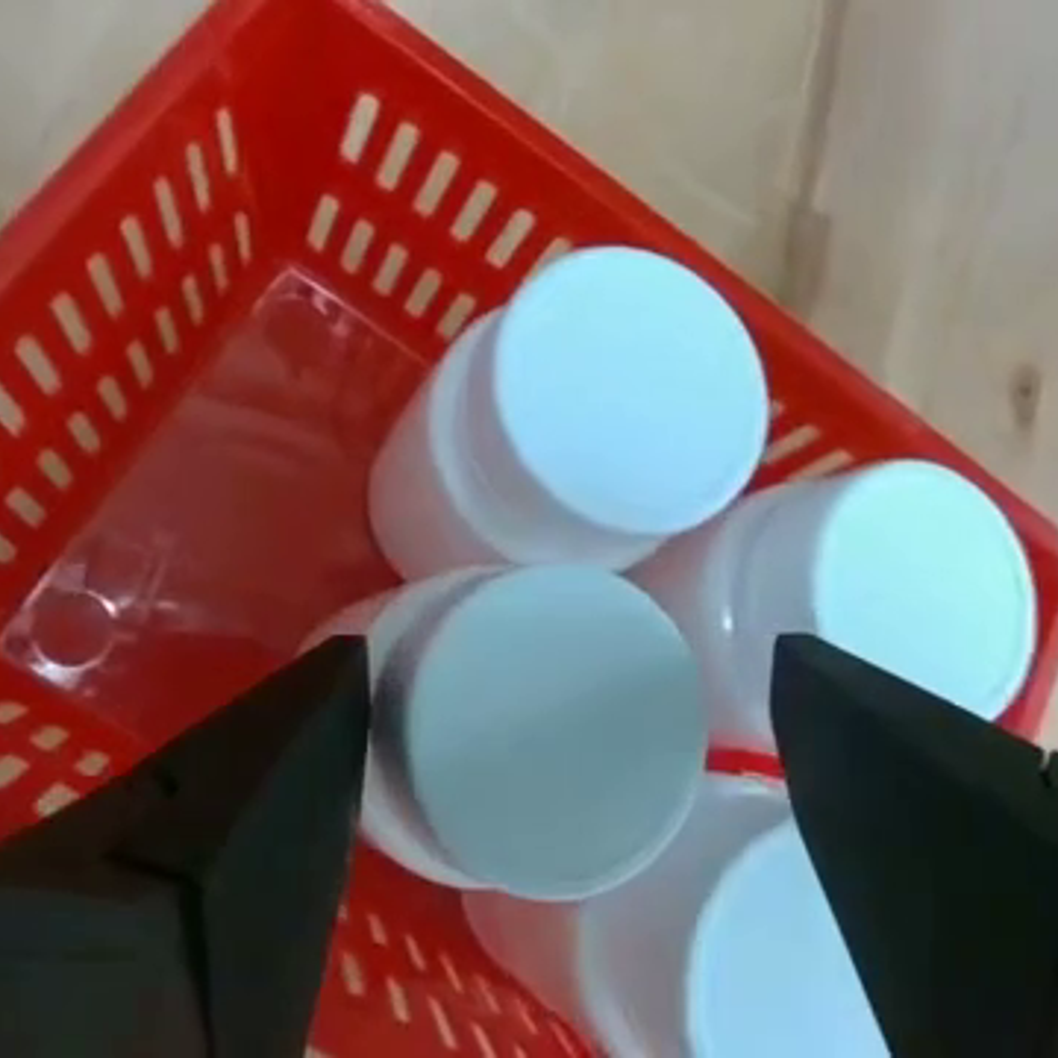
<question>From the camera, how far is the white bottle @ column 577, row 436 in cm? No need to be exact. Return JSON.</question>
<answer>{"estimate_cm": 11}</answer>
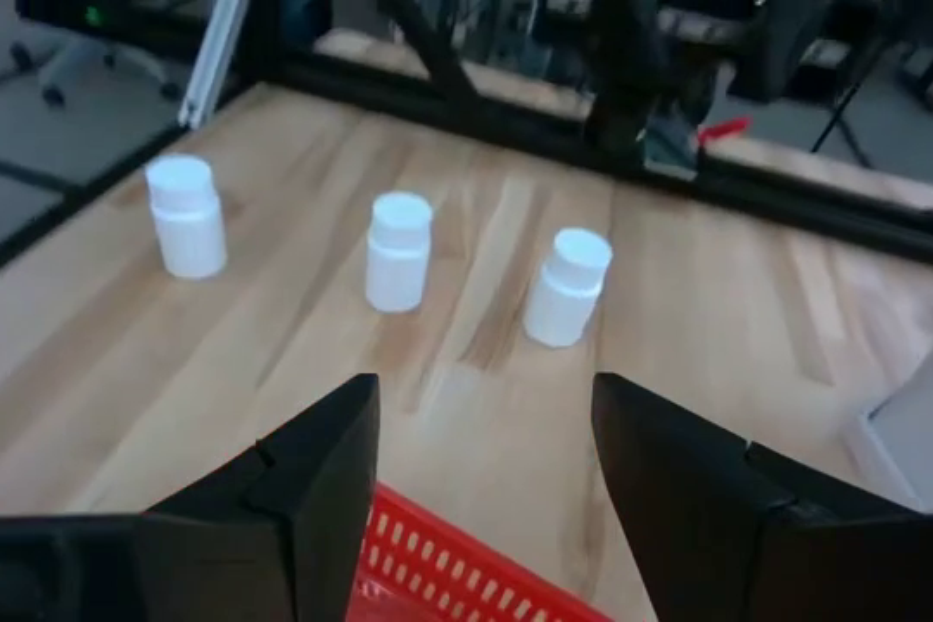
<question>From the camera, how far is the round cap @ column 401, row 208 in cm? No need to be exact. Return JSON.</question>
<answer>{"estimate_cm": 34}</answer>
